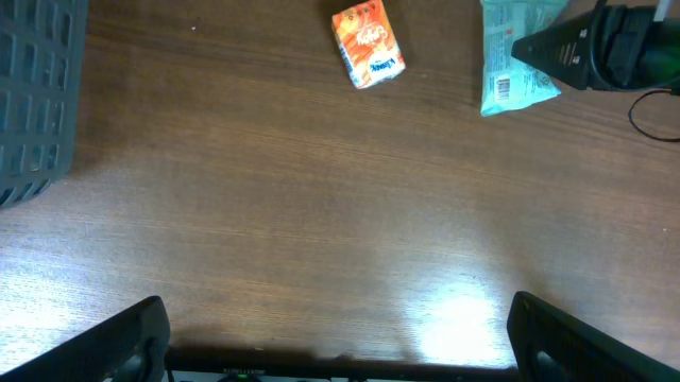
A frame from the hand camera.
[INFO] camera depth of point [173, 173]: 35.6 centimetres.
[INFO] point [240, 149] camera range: 36.4 centimetres.
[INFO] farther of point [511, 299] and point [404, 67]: Point [511, 299].
